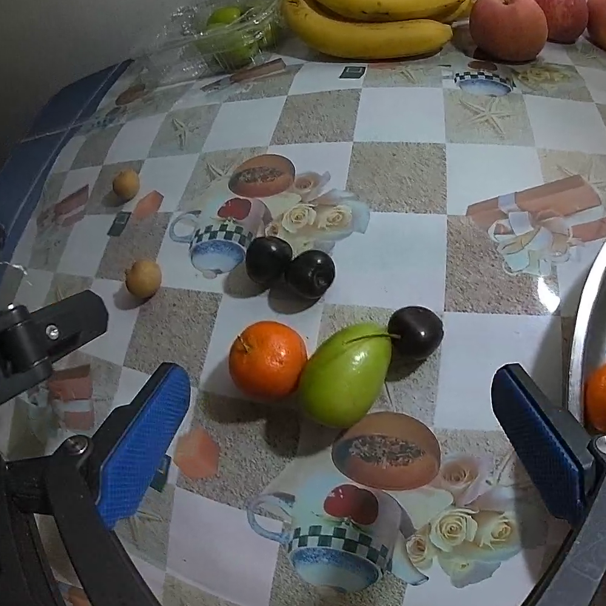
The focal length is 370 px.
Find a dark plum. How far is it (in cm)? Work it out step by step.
Position in the image: (416, 333)
Edge pixels: (413, 306), (418, 361)
Span in pixels = sqrt((418 - 413)**2 + (361 - 306)**2) = 55 px
Actual span ~ 2.7 cm
Depth = focal length * actual span / span in pixels = 370 * 2.7 / 55 = 18.2 cm
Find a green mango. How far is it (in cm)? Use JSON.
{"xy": [346, 374], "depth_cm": 15.6}
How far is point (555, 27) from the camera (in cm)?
26.7
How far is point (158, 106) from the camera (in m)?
0.35
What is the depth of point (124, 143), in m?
0.34
